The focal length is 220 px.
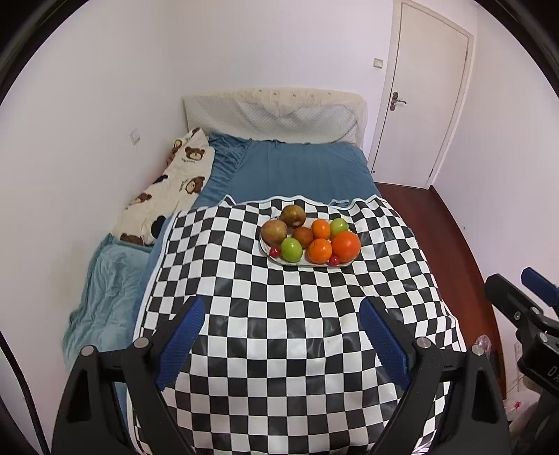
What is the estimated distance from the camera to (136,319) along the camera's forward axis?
421 millimetres

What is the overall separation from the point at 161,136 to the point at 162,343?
162.7 centimetres

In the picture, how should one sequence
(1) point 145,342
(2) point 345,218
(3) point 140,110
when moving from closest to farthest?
(1) point 145,342, (2) point 345,218, (3) point 140,110

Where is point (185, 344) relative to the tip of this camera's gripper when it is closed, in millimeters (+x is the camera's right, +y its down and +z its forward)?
(-44, 15, -47)

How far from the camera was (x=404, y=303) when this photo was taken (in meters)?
0.430

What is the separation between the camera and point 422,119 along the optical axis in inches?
57.95

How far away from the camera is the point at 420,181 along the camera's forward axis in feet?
6.630

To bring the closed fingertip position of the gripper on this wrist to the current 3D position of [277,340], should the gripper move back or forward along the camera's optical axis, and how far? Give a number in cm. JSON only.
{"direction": "forward", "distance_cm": 24.7}

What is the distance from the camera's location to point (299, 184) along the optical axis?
1.277 m

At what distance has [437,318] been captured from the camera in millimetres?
404

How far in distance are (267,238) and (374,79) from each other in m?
1.700

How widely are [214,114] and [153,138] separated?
597 millimetres

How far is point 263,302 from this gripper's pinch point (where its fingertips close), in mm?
326

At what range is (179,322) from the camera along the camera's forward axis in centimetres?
8.4

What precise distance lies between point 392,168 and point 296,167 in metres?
1.223

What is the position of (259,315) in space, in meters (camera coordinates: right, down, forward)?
(-0.044, 0.157, 0.411)

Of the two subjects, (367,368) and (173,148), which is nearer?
(367,368)

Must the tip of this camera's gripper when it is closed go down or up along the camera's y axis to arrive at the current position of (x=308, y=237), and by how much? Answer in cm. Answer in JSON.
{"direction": "up", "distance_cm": 3.4}

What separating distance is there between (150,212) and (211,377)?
959mm

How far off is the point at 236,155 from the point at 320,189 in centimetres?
69.0

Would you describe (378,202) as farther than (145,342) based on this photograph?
Yes

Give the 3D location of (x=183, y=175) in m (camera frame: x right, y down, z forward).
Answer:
(-0.634, -0.402, 1.253)

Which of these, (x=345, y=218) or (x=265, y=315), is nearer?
(x=265, y=315)

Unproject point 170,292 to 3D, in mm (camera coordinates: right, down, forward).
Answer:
(-266, 134, 455)

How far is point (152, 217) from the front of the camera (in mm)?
982

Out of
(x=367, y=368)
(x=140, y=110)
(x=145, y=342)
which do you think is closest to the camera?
(x=145, y=342)

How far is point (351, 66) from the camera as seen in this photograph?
4.051 feet
